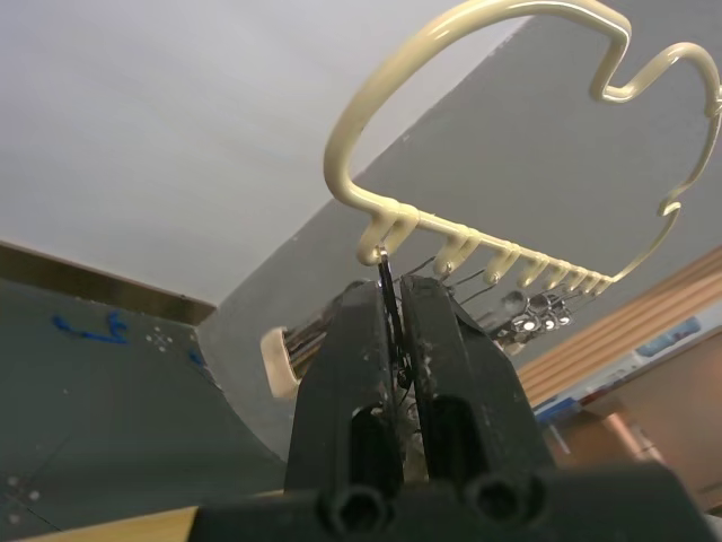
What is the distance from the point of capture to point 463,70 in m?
0.939

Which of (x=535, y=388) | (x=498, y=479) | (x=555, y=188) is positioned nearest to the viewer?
(x=498, y=479)

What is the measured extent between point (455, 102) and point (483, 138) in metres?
0.109

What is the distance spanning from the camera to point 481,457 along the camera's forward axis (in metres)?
0.061

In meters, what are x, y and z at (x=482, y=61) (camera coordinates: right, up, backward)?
(0.250, 0.438, -0.926)

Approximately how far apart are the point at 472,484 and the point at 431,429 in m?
0.014

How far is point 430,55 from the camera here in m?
0.073

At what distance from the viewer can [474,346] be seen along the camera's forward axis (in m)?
0.075

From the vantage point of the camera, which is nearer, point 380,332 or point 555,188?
point 380,332

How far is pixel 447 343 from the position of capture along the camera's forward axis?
0.236 ft

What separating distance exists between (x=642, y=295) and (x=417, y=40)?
50.2 centimetres

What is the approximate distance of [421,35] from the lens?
0.072m

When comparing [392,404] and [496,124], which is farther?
[496,124]

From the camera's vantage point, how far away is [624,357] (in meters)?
0.518

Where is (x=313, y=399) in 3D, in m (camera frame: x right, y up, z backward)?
(-0.008, -0.020, -0.067)

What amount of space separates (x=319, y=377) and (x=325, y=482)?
1.5cm

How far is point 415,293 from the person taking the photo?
3.44 inches
